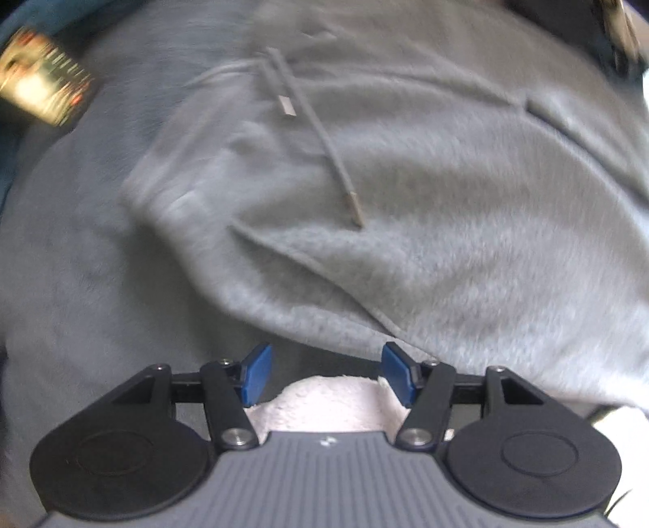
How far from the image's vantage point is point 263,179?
17.0 centimetres

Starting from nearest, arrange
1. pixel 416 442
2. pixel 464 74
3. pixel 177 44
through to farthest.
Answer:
1. pixel 416 442
2. pixel 464 74
3. pixel 177 44

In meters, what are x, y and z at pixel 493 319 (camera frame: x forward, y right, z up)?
(0.166, 0.103, -0.022)

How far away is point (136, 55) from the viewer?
20.4cm

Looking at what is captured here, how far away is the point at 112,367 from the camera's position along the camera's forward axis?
174 millimetres

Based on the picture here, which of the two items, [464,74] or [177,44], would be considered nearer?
[464,74]

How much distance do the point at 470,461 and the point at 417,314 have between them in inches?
4.82

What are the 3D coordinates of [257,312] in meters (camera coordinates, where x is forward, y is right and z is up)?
(0.166, -0.038, -0.016)

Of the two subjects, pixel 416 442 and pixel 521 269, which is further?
pixel 521 269

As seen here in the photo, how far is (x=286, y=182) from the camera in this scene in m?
0.170

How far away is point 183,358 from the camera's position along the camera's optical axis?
176 millimetres

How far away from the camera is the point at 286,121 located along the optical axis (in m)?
0.172

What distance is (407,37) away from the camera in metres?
0.186

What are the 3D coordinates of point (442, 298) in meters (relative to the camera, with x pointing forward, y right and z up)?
(0.170, 0.069, -0.008)

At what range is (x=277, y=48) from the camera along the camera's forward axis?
179 mm

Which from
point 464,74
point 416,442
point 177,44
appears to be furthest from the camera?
point 177,44

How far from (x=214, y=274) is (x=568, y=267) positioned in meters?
0.236

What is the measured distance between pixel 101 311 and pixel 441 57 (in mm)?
327

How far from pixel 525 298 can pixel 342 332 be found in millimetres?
121

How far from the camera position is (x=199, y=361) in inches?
6.92

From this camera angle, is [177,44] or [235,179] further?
[177,44]

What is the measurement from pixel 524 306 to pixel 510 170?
92 mm

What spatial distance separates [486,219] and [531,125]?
0.092 meters
